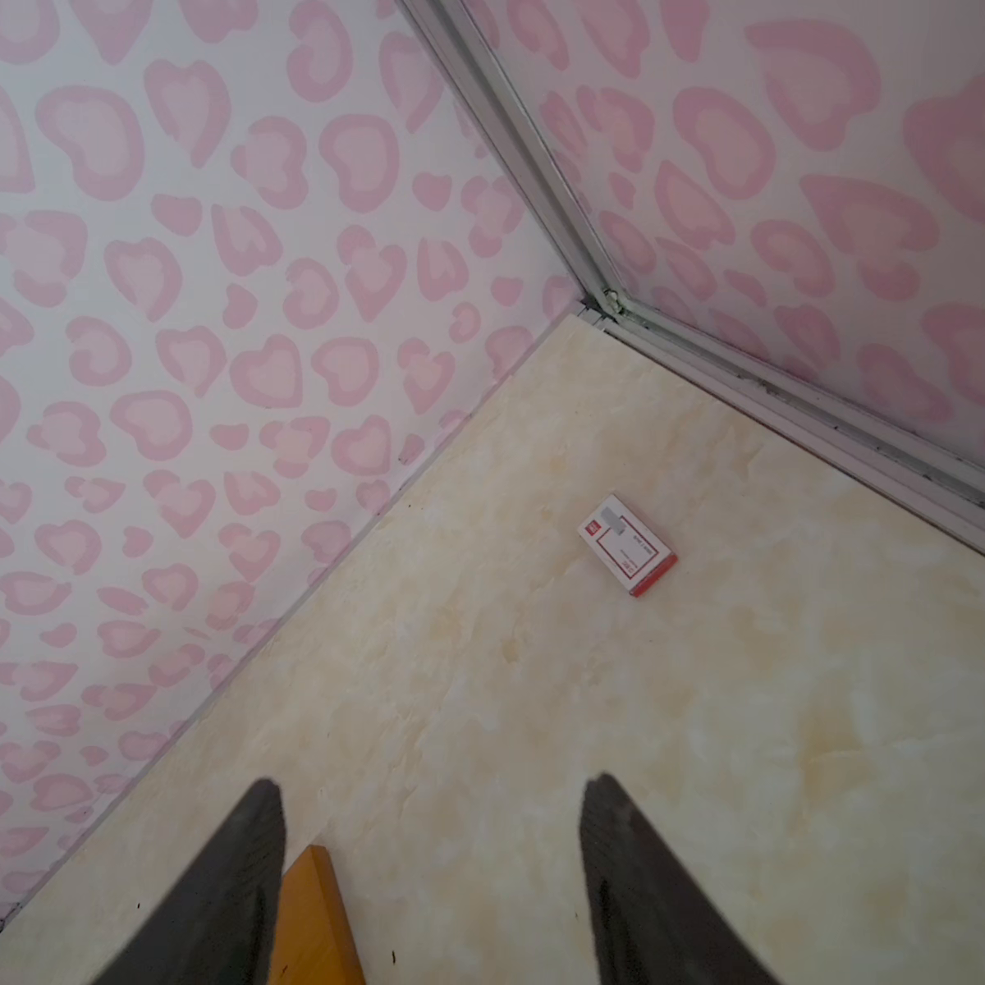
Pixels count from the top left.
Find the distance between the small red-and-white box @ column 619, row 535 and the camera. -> 0.410 m
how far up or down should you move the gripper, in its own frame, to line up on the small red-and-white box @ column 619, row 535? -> 0.120 m down
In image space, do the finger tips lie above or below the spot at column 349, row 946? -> above
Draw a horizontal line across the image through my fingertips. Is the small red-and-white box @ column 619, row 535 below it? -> no
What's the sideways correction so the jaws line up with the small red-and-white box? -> 0.142 m to the right
